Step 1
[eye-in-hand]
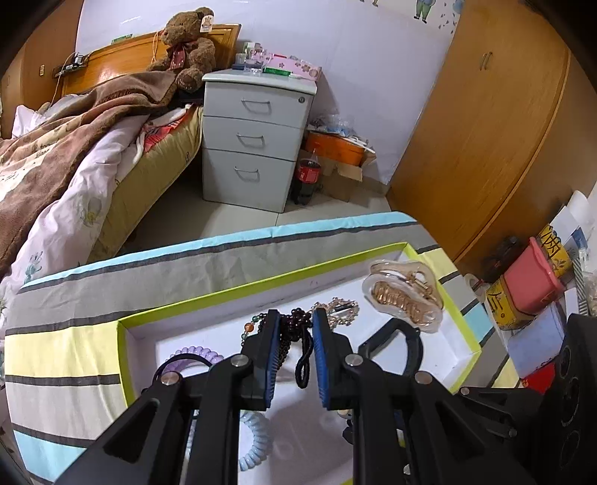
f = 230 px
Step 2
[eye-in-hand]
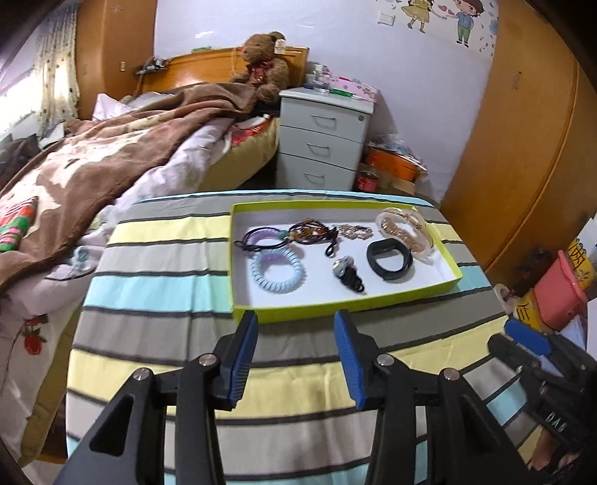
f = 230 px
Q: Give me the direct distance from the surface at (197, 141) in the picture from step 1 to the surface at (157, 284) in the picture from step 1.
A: 30.2 inches
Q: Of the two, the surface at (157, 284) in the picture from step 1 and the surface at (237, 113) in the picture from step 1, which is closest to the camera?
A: The surface at (157, 284) in the picture from step 1
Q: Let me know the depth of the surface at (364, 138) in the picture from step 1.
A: 44.9 inches
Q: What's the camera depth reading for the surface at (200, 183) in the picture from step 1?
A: 40.9 inches
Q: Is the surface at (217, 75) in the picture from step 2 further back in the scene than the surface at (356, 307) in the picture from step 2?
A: Yes
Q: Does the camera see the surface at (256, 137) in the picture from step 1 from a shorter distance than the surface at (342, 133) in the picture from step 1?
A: Yes
